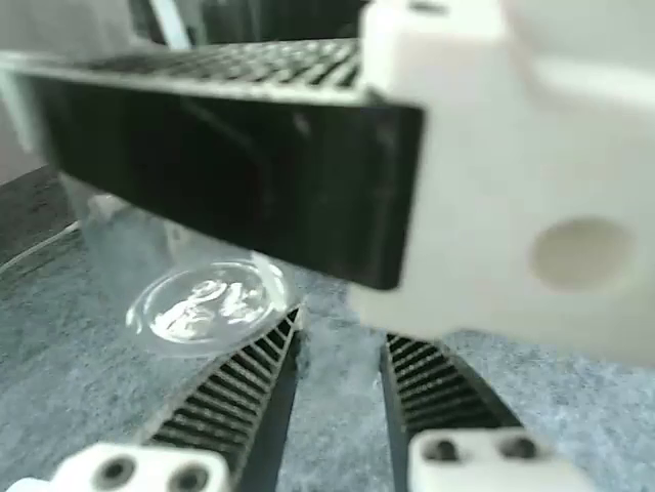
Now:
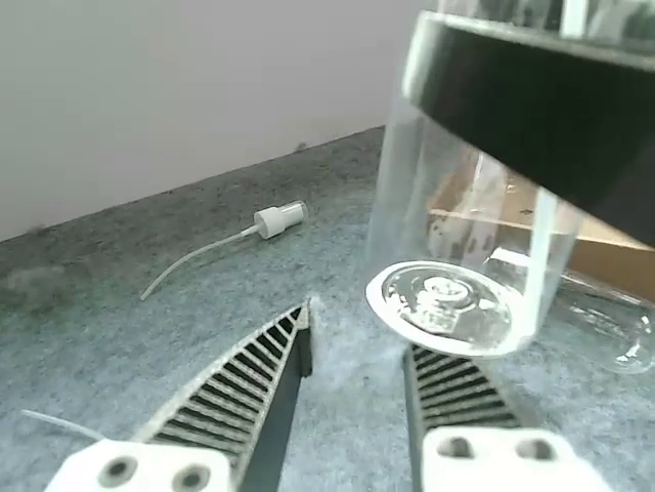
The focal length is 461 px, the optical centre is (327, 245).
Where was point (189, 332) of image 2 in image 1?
[16, 349]
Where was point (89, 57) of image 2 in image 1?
out of view
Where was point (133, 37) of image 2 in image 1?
out of view
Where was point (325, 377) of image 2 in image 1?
[172, 362]
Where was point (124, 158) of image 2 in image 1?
out of view
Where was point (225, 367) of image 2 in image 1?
on the gripper
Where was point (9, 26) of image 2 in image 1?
out of view
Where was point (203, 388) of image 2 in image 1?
on the gripper
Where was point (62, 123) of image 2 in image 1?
out of view
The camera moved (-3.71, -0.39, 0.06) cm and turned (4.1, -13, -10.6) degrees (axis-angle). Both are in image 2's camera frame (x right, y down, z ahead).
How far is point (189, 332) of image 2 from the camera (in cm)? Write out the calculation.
Same point in image 1: (16, 349)
Lens distortion: small
Without the rotation = (16, 349) rotated by (-4.1, 13, 10.6) degrees = (132, 326)
Parallax in x = 132 - 189 = -57 px
Pixels from centre = 132 - 327 = -195 px
Depth = (focal length * move right - pixels from centre * move ahead) / parallax = (461 * (-3.71) - (-195) * 0.06) / (-57) = (-1710.31 - (-11.7)) / (-57) = -1698.61 / (-57) = 29.8 cm
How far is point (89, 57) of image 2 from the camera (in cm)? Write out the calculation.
Same point in image 1: out of view, so can't triangulate
Estimated depth ~ 38.1 cm
